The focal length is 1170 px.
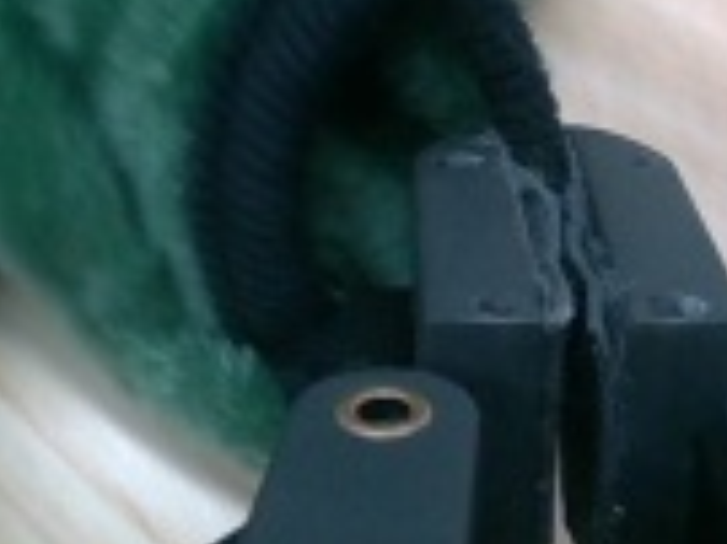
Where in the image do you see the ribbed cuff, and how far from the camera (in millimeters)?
[379, 94], 100 millimeters

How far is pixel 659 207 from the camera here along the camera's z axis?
0.281 feet

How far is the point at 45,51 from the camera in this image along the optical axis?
0.117 metres

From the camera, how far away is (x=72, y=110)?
109mm

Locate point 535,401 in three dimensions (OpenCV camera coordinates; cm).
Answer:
(1.1, 0.8, 7.5)

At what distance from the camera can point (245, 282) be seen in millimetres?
92

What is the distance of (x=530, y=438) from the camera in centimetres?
7.7

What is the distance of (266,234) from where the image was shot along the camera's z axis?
0.300 feet

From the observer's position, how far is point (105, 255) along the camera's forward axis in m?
0.101

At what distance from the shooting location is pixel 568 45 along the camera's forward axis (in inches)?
5.39

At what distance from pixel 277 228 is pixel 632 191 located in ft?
0.090

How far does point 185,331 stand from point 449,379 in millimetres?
30

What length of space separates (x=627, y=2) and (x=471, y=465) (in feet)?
0.292

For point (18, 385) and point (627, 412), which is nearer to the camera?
point (627, 412)

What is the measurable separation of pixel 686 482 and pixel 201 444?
44 millimetres

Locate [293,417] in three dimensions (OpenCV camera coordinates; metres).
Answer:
(-0.004, 0.008, 0.069)

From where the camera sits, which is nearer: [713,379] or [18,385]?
[713,379]
